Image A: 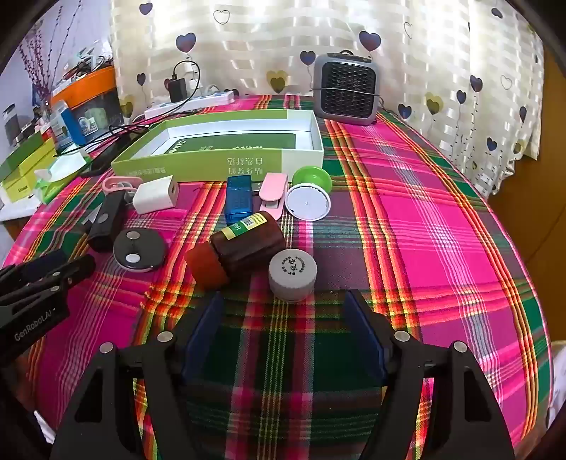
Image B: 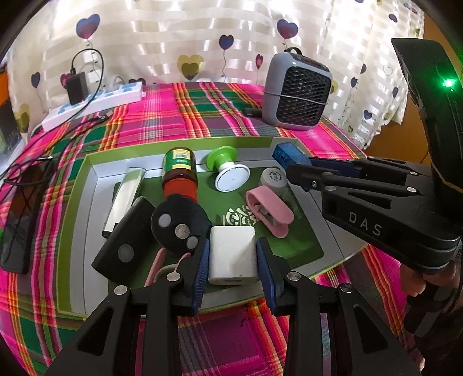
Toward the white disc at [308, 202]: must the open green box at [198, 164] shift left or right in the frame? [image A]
right
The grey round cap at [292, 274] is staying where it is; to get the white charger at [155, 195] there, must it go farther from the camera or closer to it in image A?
closer
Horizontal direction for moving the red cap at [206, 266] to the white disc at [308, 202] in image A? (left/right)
right
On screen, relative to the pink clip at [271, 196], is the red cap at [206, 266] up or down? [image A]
down
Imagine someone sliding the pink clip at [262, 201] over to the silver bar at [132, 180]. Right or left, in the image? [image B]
left
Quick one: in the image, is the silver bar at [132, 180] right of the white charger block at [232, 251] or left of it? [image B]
left
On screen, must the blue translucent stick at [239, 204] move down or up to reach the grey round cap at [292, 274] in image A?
down
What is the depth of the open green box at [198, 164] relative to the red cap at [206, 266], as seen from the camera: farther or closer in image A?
farther
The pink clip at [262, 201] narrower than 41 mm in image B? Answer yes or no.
yes
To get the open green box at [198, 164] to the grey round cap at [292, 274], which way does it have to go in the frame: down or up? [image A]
down
